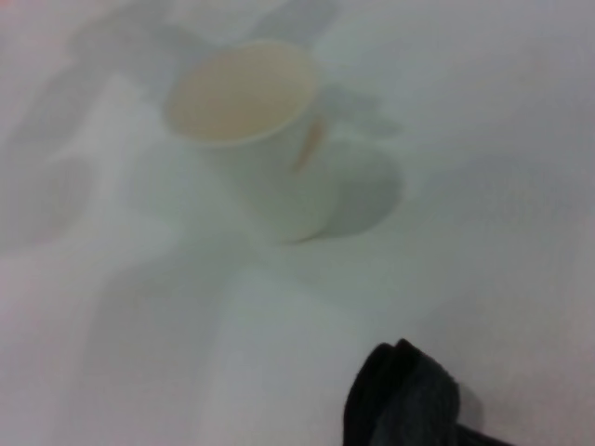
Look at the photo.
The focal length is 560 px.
> What's the span of the cup seen at 244,107 along its longest direction?
about 3.7 inches
> The cup seen at 244,107: how wide?
about 2.1 inches
